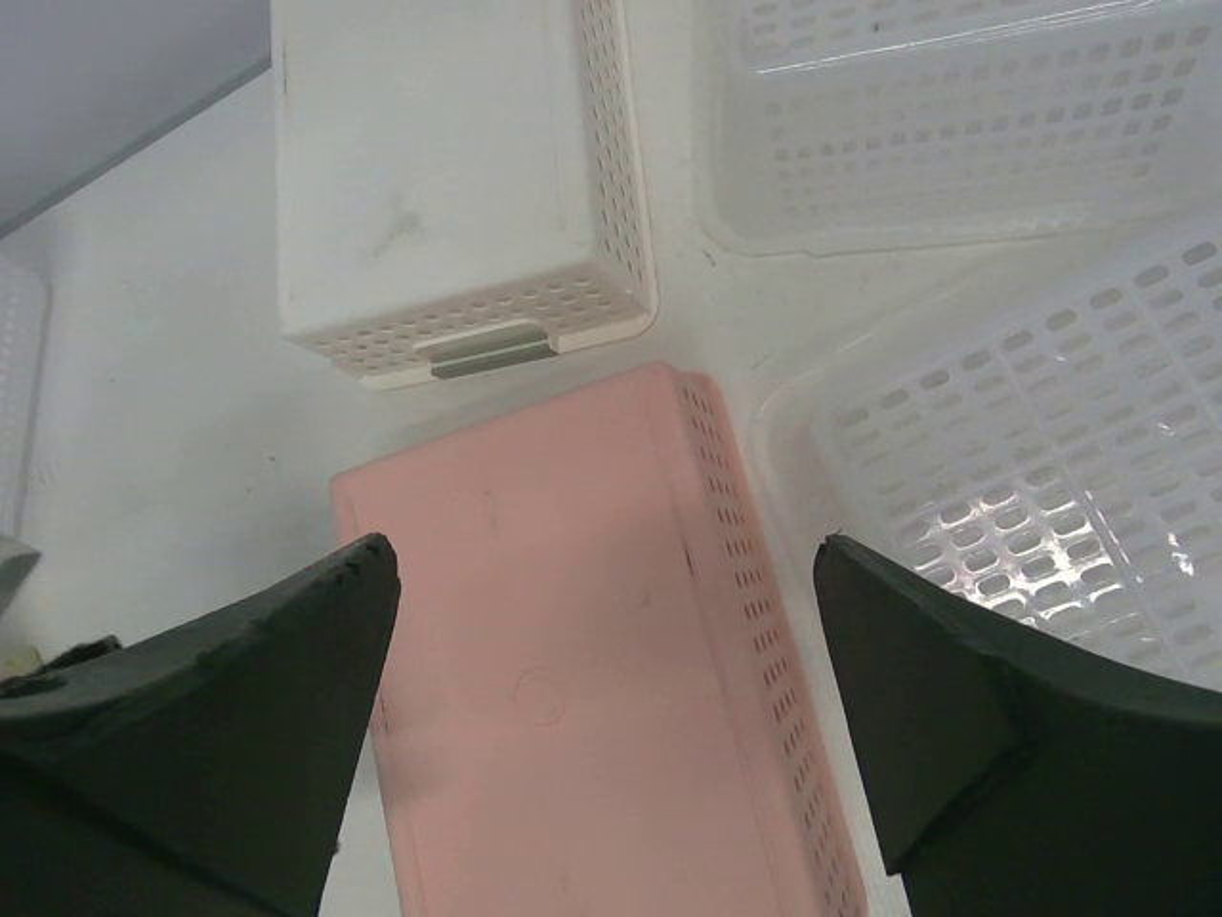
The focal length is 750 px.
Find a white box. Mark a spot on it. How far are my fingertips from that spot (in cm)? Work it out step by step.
Where the fingertips would meet: pixel (606, 552), depth ≈ 14.9 cm
White box: pixel (440, 182), depth ≈ 38.2 cm
Forward = object depth - fingertip depth = 38.2 - 14.9 = 23.3 cm
Right of the fingertips ≈ -8.8 cm
Down from the fingertips ≈ -16.3 cm
Distance = √(forward² + right² + down²) = √(23.3² + (-8.8)² + (-16.3)²) = 29.8 cm
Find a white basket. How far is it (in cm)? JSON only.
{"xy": [1032, 480], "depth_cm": 34.8}
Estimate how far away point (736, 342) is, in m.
0.405
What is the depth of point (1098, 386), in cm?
34.4
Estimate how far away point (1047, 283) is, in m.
0.356
